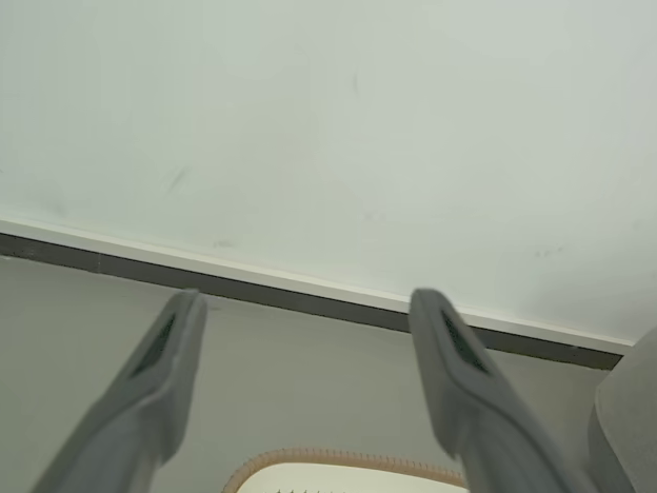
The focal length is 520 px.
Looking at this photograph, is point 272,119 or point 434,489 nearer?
point 434,489

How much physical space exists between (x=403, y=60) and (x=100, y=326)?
0.542m

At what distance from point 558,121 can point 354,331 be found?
43.0 cm

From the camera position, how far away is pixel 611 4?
623mm

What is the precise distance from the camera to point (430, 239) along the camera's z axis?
791mm

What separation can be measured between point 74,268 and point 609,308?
87.7 cm

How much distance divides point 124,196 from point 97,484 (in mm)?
722

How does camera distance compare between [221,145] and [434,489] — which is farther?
[221,145]

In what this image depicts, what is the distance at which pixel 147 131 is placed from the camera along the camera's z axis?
2.221 feet

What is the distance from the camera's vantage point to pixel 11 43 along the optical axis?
1.994 ft

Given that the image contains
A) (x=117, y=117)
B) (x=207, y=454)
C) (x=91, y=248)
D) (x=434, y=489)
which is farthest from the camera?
(x=91, y=248)

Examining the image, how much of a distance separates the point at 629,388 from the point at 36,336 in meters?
0.762

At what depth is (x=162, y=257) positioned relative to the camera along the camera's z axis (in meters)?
0.774

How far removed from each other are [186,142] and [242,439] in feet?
1.299

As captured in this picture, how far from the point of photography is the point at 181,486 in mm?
554

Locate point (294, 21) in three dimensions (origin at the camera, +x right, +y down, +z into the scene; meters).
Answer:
(-0.041, -0.266, 0.616)

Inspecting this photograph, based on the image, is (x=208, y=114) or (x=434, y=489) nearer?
(x=434, y=489)

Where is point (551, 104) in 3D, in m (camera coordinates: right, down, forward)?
(0.287, -0.183, 0.686)

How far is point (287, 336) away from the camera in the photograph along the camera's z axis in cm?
80.3

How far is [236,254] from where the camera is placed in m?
0.790

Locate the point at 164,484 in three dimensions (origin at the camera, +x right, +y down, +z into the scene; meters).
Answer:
(-0.182, 0.265, 0.551)

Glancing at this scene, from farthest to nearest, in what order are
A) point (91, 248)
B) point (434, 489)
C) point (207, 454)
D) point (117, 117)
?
point (91, 248) → point (117, 117) → point (207, 454) → point (434, 489)

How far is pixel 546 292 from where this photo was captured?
0.857 meters
